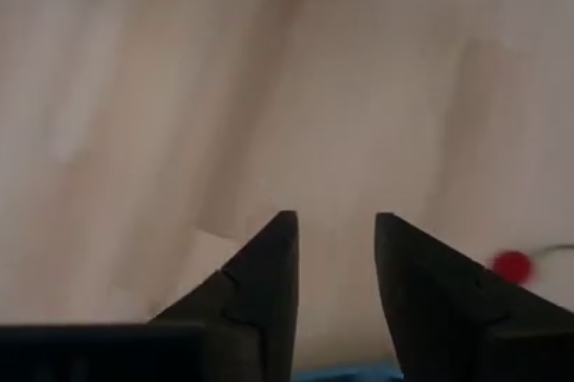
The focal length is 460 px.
I need to move sideways to line up with the red round fruit at 511,264, and the move is 0.116m right.
The fingertips would come level with the red round fruit at 511,264 after a forward move of 0.132m.
From the hand camera's perspective, the red round fruit at 511,264 is offset from the gripper centerline by 0.093m down.
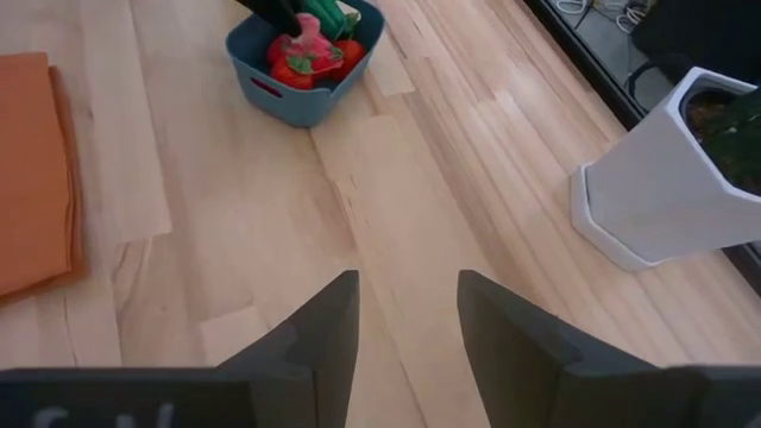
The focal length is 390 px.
I need to move sideways to line up with the orange cloth at 41,212, and the move is 0.254m left.
The fingertips would come level with the orange cloth at 41,212 after a forward move of 0.164m.
